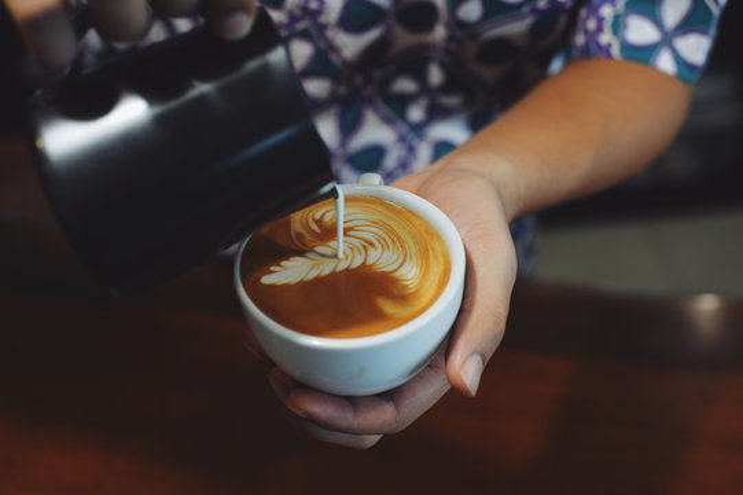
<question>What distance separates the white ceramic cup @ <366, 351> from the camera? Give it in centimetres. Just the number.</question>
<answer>42.5</answer>
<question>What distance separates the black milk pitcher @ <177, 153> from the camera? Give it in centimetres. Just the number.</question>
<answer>38.6</answer>
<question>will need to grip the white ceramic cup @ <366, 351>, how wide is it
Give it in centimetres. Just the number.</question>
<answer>9.3</answer>
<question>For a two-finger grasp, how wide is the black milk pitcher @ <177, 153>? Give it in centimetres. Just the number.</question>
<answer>8.3</answer>
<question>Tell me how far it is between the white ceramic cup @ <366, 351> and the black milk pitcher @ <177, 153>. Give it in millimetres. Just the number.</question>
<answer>114</answer>
